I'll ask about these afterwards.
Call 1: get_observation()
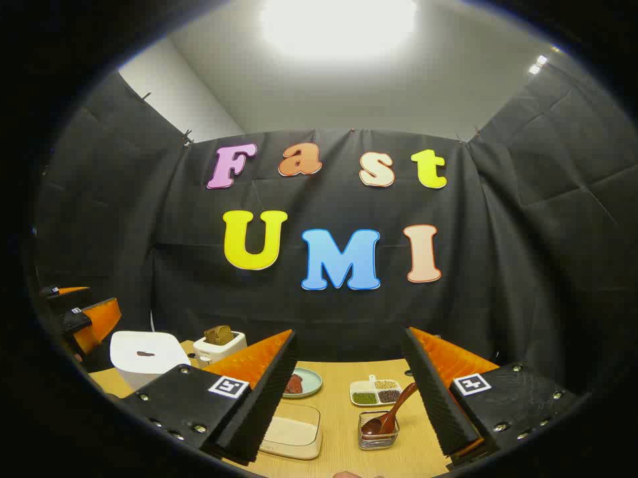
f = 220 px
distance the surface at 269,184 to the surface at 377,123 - 2088 mm
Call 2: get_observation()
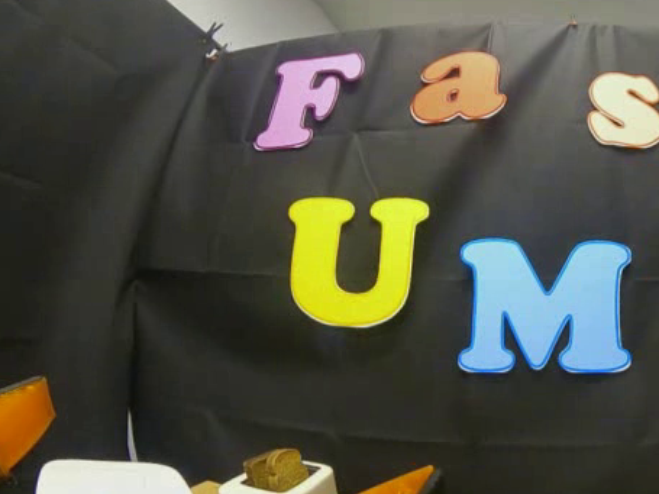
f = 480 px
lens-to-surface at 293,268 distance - 1084 mm
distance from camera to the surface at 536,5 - 2232 mm
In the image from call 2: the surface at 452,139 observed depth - 1045 mm
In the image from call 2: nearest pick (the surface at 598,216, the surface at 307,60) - the surface at 598,216
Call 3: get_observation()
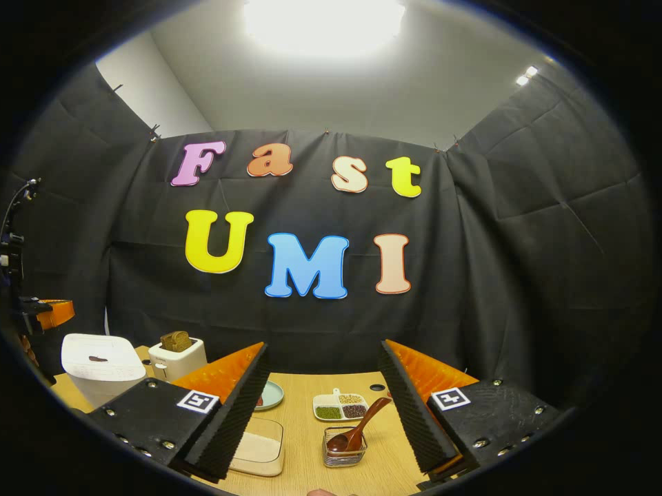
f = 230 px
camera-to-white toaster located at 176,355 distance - 440 mm
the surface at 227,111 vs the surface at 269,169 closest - the surface at 269,169
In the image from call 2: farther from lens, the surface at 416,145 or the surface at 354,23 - the surface at 354,23
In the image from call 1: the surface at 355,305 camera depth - 888 mm
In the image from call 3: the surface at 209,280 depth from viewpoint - 857 mm
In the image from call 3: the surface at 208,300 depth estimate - 835 mm
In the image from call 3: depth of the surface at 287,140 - 1095 mm
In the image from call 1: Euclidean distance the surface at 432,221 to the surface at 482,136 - 824 mm
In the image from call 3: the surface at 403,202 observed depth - 1098 mm
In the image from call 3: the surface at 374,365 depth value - 856 mm
